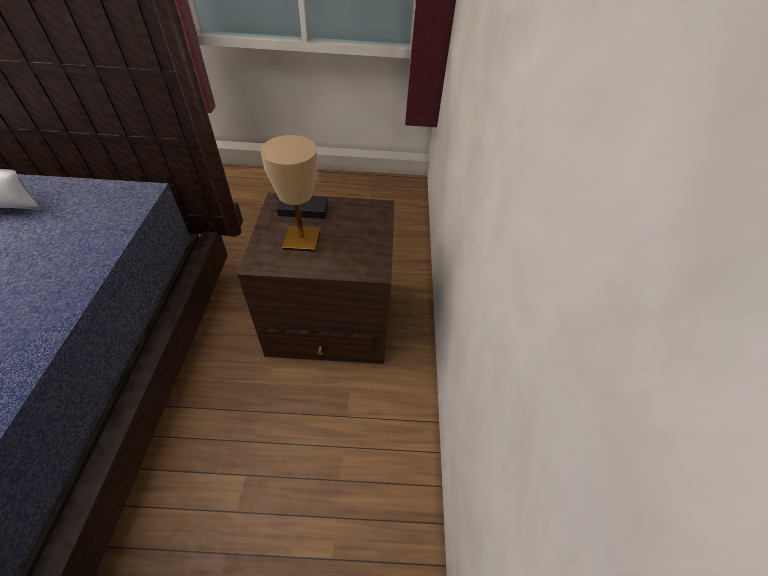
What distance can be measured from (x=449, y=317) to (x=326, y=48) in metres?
1.720

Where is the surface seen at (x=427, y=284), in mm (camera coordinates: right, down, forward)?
(243, -20, 2296)

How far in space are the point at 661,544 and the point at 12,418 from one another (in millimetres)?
1410

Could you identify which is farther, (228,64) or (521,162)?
(228,64)

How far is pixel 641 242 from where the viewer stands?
0.456 m

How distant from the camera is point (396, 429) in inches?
68.83

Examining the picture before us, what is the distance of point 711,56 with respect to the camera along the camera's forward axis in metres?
0.372

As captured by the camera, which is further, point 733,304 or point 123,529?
point 123,529

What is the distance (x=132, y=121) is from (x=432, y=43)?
152.3 cm

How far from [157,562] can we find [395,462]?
893mm

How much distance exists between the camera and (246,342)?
1997 millimetres

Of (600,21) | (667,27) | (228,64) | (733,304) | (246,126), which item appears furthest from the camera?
(246,126)

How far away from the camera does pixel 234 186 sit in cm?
280.4

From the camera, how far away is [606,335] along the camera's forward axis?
0.515 meters

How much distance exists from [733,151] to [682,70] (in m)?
0.122

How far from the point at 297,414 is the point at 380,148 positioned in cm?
201.3

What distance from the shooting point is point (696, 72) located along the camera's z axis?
0.389 meters

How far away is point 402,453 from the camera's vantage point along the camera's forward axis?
1.684 metres

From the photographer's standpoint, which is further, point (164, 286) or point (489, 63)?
point (164, 286)

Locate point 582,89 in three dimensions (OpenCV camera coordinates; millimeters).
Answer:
(300, -300, 621)

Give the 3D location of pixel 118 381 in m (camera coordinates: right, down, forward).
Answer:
(-0.965, 0.340, 1.492)

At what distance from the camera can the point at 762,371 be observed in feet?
0.998

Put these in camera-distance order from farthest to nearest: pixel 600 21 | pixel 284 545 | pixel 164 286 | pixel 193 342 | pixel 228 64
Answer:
pixel 228 64
pixel 193 342
pixel 164 286
pixel 284 545
pixel 600 21
